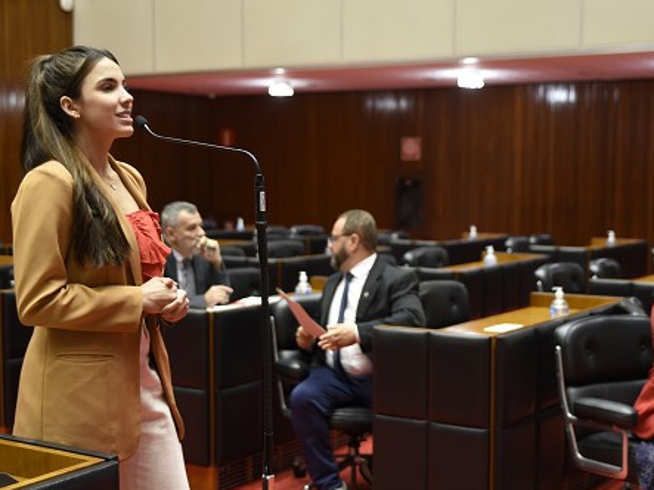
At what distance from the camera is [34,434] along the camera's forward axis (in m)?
2.18

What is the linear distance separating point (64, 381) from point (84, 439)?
131mm

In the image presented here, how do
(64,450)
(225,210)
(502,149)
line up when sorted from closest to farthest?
(64,450), (502,149), (225,210)

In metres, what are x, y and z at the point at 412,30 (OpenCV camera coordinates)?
(0.95, -2.38, 11.21)

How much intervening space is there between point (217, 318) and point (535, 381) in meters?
1.52

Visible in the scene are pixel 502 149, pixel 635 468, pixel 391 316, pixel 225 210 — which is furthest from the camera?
pixel 225 210

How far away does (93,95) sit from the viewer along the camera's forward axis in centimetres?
216

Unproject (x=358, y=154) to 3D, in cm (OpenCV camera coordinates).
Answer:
(48, -139, 1552)

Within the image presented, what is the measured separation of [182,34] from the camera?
42.9 feet

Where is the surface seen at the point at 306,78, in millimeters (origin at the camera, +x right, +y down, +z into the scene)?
(-276, -2236, 13656)

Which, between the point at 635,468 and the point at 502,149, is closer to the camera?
the point at 635,468

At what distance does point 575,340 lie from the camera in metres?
4.01

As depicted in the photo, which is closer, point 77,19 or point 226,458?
point 226,458

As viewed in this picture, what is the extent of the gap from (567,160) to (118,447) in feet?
39.7

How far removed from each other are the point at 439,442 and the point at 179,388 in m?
1.41

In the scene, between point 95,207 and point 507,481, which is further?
point 507,481

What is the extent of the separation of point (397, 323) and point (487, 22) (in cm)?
697

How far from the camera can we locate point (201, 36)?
12.9 meters

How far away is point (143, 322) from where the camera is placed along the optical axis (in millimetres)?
2278

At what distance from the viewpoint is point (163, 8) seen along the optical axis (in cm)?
1318

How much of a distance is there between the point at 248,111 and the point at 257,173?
46.2ft

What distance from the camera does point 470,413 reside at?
4.06m

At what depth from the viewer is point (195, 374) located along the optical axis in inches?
191
